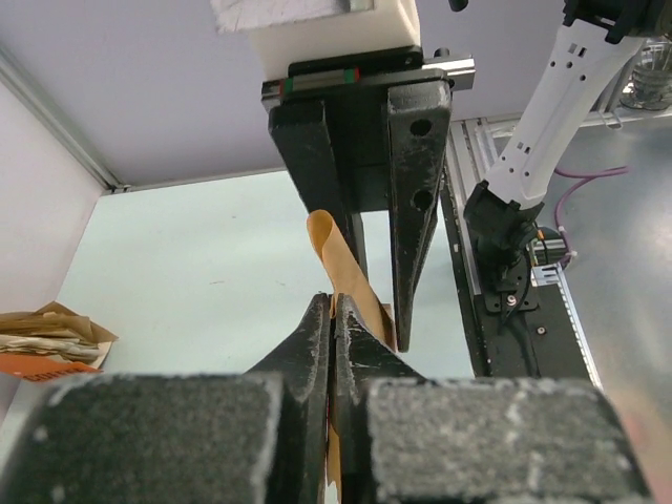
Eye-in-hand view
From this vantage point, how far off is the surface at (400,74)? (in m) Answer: 0.143 meters.
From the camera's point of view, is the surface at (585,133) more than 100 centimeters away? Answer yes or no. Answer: No.
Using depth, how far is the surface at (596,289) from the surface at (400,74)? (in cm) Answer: 55.7 centimeters.
